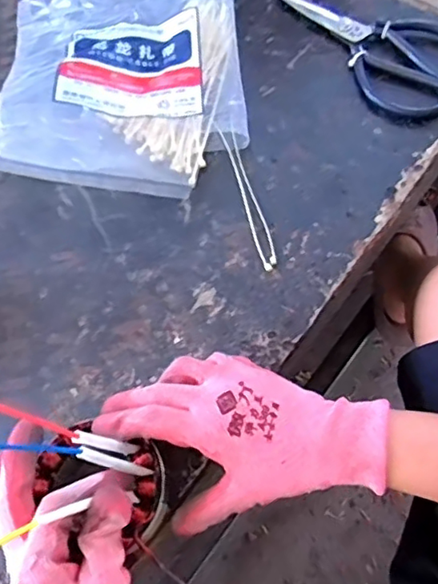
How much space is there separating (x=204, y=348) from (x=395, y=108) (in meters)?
0.257

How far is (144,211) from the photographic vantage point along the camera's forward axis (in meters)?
0.483

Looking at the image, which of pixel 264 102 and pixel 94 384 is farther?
pixel 264 102

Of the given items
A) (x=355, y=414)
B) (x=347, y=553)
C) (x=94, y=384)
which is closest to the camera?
(x=355, y=414)

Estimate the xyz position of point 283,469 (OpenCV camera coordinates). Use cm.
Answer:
(3.8, 10.4, 33.3)

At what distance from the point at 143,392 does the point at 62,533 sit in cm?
9.4

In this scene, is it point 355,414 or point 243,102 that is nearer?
point 355,414

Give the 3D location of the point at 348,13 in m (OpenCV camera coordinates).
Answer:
(0.119, -0.253, 0.528)

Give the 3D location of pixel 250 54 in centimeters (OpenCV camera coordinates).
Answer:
(2.9, -21.2, 52.7)

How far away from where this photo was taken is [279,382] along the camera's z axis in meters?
0.369

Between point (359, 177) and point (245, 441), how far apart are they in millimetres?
237

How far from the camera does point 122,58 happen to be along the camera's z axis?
520 mm

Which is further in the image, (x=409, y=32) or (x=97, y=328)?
(x=409, y=32)

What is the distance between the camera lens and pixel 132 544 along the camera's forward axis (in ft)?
1.164

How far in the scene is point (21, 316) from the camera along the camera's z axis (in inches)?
18.26

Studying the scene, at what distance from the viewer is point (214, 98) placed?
50.6 cm

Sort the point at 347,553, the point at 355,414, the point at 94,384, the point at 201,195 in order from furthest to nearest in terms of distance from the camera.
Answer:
the point at 347,553 → the point at 201,195 → the point at 94,384 → the point at 355,414

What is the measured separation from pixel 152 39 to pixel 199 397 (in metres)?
0.342

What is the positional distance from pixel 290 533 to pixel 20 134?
2.314 ft

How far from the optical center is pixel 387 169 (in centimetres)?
45.9

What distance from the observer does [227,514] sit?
356mm

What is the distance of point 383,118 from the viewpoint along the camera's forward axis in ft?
1.574

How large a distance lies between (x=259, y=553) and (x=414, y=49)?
73.7 cm
